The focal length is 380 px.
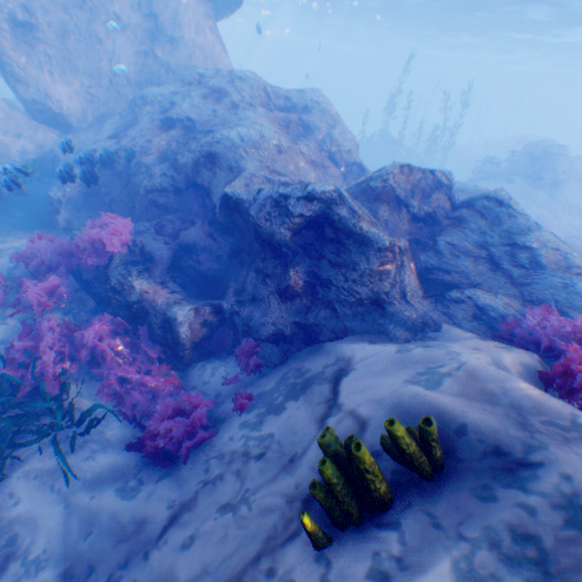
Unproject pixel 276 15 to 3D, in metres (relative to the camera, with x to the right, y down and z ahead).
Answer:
(-1.86, -33.75, 45.49)

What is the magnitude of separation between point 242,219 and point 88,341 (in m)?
3.66

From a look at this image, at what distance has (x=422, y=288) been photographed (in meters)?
7.30

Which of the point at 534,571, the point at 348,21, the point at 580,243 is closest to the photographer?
the point at 534,571

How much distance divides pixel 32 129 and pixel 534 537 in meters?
17.5

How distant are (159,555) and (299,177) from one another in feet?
26.8

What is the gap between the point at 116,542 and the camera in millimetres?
4490

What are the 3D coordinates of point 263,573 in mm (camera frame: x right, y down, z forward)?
(-236, 2348, 3183)

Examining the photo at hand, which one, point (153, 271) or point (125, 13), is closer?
point (153, 271)

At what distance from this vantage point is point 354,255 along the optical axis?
255 inches

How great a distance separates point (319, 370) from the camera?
554 cm

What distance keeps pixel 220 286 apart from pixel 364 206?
3.58 metres

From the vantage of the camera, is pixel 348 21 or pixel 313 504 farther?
pixel 348 21

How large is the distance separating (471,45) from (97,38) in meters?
45.9

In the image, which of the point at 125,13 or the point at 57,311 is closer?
the point at 57,311

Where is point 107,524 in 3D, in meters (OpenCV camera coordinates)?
(-2.30, 2.92, 4.69)

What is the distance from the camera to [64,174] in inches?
363

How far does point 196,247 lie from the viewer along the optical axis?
8.55m

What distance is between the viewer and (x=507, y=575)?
2.33 m

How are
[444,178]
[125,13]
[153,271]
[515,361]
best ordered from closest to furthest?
1. [515,361]
2. [153,271]
3. [444,178]
4. [125,13]

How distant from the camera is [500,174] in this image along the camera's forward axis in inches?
907

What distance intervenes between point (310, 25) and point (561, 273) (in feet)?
176

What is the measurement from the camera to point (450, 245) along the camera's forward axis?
25.3 ft
